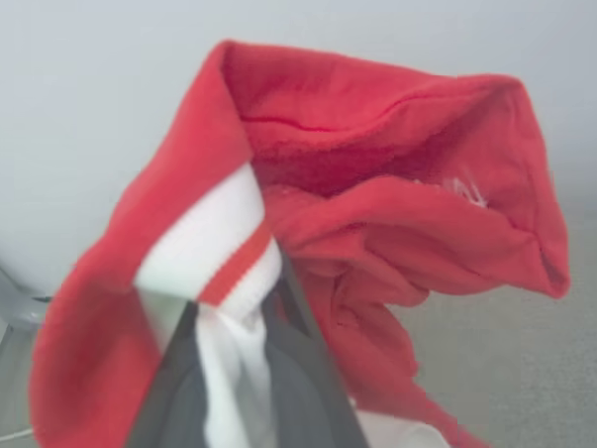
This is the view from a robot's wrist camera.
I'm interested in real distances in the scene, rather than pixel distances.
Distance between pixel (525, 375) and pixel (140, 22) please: 44 centimetres
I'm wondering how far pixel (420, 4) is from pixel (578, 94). 18 centimetres
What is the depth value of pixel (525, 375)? 32 centimetres
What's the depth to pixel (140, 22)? 45 centimetres
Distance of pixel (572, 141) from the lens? 51 centimetres
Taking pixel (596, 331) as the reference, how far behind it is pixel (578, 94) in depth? 13 centimetres
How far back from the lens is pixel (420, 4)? 42 centimetres
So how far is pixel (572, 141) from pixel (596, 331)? 24 centimetres
